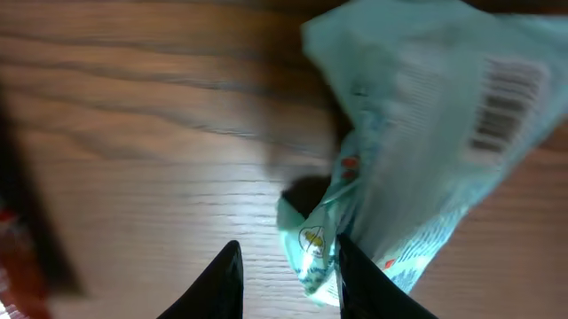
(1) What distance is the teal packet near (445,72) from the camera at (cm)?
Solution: 8.9 cm
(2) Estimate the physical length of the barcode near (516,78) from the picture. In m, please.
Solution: 0.029 m
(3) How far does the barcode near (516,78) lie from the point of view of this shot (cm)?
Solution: 8.7 cm
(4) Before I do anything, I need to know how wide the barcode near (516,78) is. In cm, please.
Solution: 1.7 cm
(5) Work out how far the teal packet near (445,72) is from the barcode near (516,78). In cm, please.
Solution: 2.1 cm
